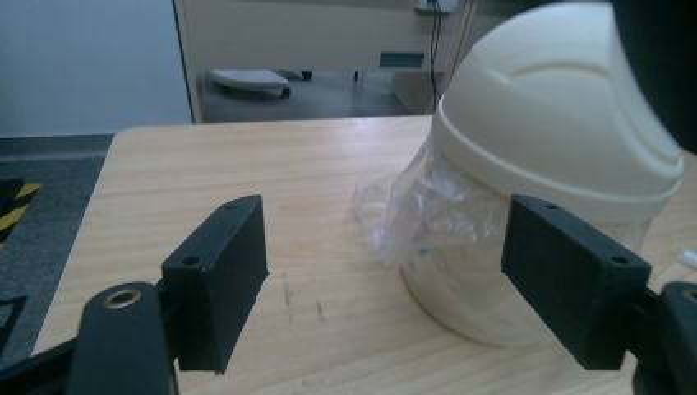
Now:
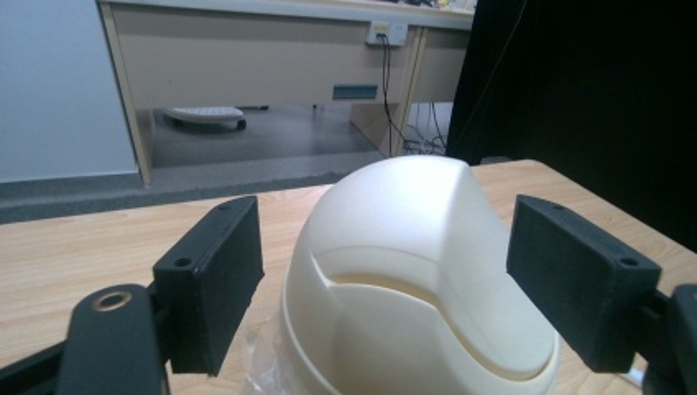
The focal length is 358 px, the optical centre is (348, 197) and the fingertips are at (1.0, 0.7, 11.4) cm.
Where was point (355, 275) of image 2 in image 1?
[534, 68]
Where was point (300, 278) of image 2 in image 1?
[469, 93]
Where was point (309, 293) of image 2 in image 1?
[482, 99]
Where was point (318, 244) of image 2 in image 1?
[493, 58]
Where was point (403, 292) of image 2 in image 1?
[581, 70]
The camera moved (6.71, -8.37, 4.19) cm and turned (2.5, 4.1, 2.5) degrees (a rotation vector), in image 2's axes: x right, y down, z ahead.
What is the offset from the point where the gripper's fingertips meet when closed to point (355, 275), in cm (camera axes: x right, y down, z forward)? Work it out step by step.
Same point in image 1: (534, 68)
Lens distortion: small
With the camera's turn undone = (534, 68) rotated by (-2.5, -4.1, -2.5) degrees = (495, 82)
Shift in y = 82 - 275 = -193 px
Pixels from centre = 82 - 197 = -115 px
Depth = (focal length · move down - pixels from centre · move ahead) / shift = (358 · (-8.37) - (-115) · 4.19) / (-193) = (-2996.46 - (-481.85)) / (-193) = -2514.61 / (-193) = 13.0 cm
Right of the camera = (x - centre x) · depth / focal length = (355 - 348) · 13.0 / 358 = 0.3 cm
Down from the camera = (y - centre y) · depth / focal length = (275 - 197) · 13.0 / 358 = 2.8 cm
Offset = (right, down, depth) - fingertips = (0.3, 2.8, 13.0) - (1.0, 0.7, 11.4) = (-0.7, 2.1, 1.6) cm
Between the fingers? no
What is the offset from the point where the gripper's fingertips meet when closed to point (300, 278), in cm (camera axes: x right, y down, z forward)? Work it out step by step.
Same point in image 1: (469, 93)
Lens distortion: small
With the camera's turn undone = (469, 93) rotated by (-2.5, -4.1, -2.5) degrees = (436, 107)
Shift in y = 107 - 278 = -171 px
Pixels from centre = 107 - 197 = -90 px
Depth = (focal length · move down - pixels from centre · move ahead) / shift = (358 · (-8.37) - (-90) · 4.19) / (-171) = (-2996.46 - (-377.1)) / (-171) = -2619.36 / (-171) = 15.3 cm
Right of the camera = (x - centre x) · depth / focal length = (300 - 348) · 15.3 / 358 = -2.1 cm
Down from the camera = (y - centre y) · depth / focal length = (278 - 197) · 15.3 / 358 = 3.5 cm
Offset = (right, down, depth) - fingertips = (-2.1, 3.5, 15.3) - (1.0, 0.7, 11.4) = (-3.1, 2.8, 3.9) cm
Between the fingers? no
